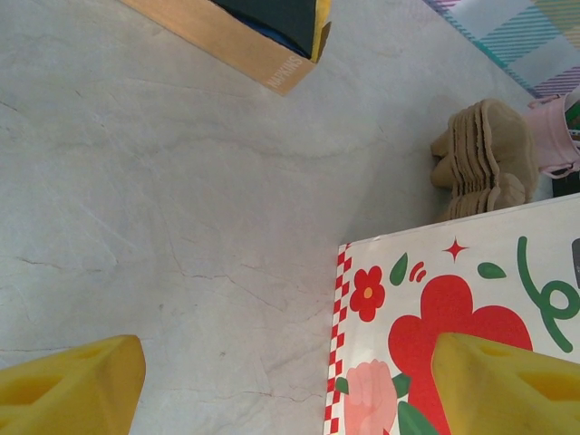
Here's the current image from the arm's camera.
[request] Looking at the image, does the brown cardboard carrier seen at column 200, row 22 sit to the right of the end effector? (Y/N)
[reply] N
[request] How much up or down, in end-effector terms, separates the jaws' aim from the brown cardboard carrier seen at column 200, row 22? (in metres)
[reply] up: 0.090 m
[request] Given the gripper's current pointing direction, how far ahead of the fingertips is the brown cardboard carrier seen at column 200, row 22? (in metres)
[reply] 0.259 m
